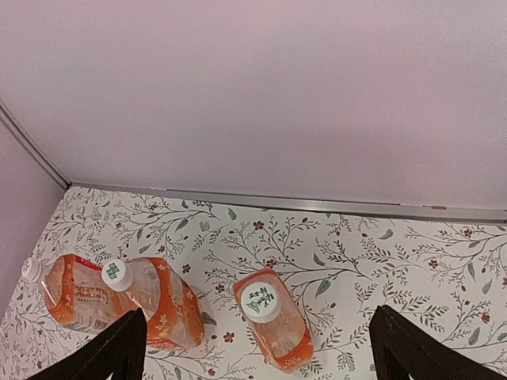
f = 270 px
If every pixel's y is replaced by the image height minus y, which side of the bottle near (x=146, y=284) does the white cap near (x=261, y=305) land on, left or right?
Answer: Right
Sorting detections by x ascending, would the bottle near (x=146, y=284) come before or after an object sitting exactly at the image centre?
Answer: Before
